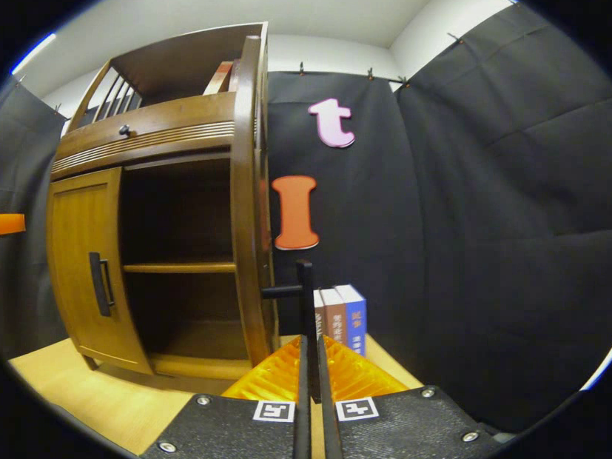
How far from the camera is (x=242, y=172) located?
294 mm

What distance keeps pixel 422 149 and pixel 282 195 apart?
700 mm

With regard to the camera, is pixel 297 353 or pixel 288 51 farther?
pixel 288 51

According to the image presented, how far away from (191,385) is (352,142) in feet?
3.909

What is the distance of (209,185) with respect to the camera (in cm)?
68.1

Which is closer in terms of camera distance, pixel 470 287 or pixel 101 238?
pixel 101 238

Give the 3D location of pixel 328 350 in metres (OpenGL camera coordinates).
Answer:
(0.014, -0.080, -0.122)

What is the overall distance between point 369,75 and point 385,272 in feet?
4.043

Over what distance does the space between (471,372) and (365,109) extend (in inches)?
56.33

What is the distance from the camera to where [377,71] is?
1.103m

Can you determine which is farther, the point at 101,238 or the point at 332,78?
the point at 332,78

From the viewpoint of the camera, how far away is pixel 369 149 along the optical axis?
39.92 inches

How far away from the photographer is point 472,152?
69.0 centimetres

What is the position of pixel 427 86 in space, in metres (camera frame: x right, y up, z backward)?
(0.608, 0.797, -0.859)

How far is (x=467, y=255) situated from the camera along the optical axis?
733mm

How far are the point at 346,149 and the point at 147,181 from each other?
0.819 meters

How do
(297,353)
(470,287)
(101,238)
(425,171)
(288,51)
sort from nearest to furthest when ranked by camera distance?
(297,353)
(101,238)
(470,287)
(425,171)
(288,51)

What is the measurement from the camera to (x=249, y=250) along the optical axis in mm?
293

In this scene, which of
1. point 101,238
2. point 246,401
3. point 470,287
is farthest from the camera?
point 470,287

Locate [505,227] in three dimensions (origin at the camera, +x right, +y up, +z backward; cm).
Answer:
(65.4, 0.4, -57.2)

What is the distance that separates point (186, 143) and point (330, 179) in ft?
2.270

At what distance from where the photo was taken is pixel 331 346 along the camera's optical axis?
4.96 inches

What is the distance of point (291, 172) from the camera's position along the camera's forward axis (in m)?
0.971
